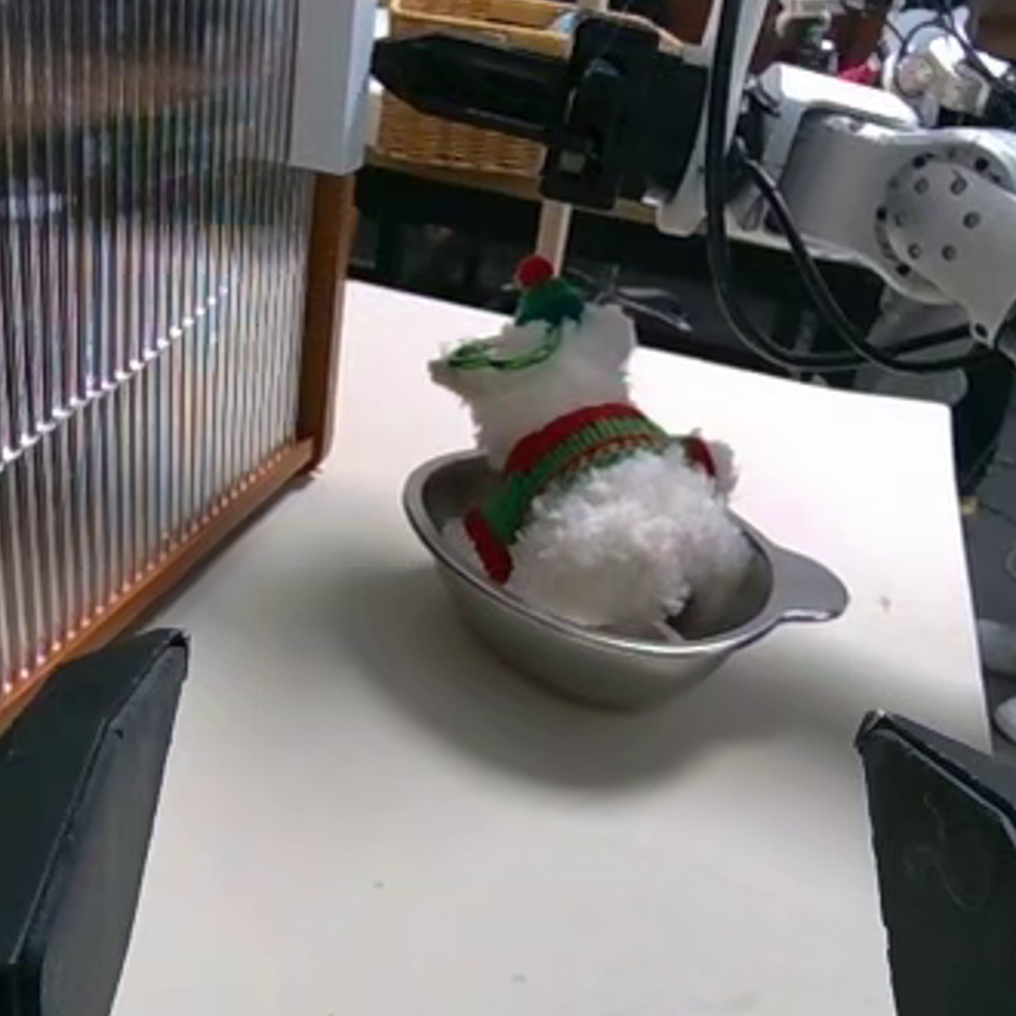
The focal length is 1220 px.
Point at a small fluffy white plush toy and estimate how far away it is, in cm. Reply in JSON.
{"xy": [601, 524], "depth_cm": 38.9}
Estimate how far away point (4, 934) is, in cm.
6.7
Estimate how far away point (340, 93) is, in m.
0.385
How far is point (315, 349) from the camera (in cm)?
47.4
